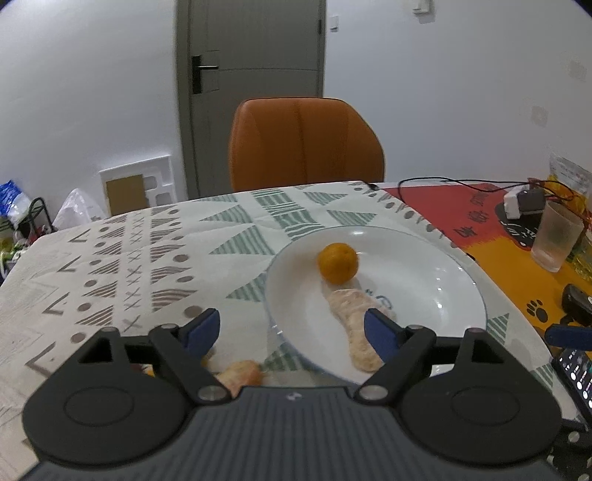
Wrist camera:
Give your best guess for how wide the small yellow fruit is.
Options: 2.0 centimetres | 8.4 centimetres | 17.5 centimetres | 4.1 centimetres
4.1 centimetres
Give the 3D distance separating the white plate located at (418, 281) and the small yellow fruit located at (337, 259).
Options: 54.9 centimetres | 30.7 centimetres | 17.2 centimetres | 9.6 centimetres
9.6 centimetres
